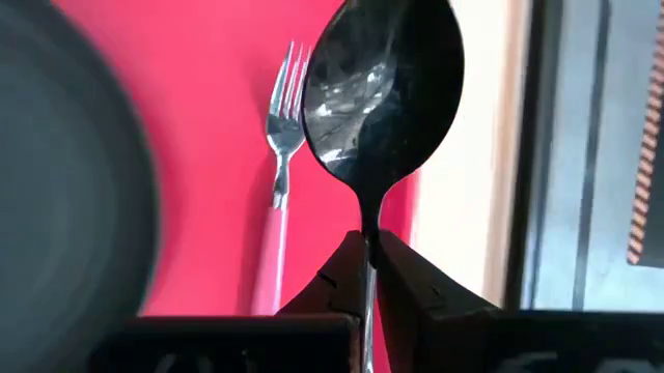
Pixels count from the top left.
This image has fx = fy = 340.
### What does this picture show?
A dark gripper holds a shiny dark spoon above a pinkish-red surface, with a pink-handled fork and a dark round object nearby.

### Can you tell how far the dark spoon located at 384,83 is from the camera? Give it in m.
I'd say 0.094 metres.

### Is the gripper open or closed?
The gripper is closed.

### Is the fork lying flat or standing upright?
Lying flat

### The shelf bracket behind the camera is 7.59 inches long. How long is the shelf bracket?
The shelf bracket is 7.59 inches long.

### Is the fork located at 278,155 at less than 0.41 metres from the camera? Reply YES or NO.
YES

